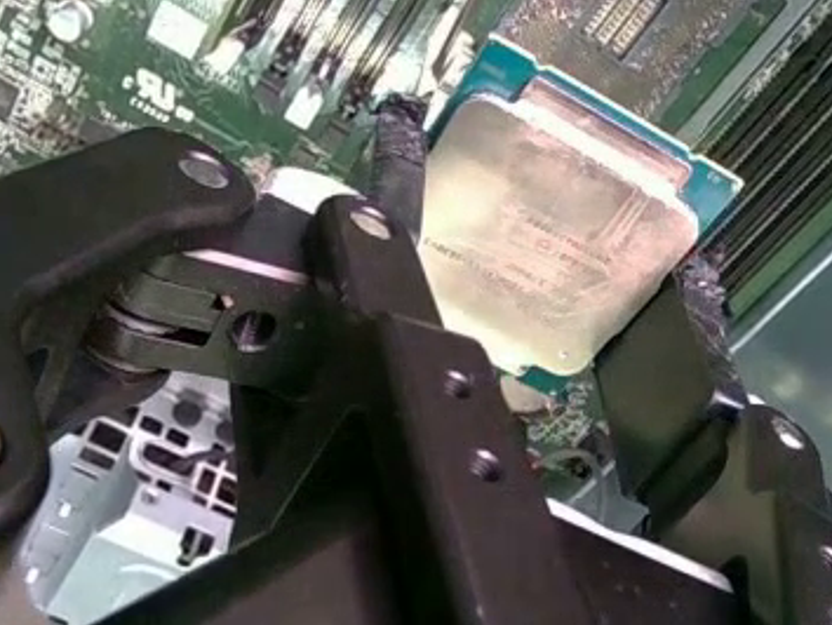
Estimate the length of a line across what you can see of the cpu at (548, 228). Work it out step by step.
Physical span ~ 4.2 cm
Endpoints: (428, 153), (652, 293)
Span in the image = sqrt((652 - 428)**2 + (293 - 153)**2) = 264 px
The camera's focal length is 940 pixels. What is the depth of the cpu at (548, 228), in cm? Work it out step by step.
Distance from the camera = focal length * physical span / span in the image = 940 * 4.2 / 264 = 15.0 cm
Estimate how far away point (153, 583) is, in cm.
25.0
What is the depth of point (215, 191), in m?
0.102
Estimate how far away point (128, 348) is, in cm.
9.8
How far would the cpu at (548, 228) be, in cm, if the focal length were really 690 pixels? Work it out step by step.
Distance from the camera = focal length * physical span / span in the image = 690 * 4.2 / 264 = 11.0 cm
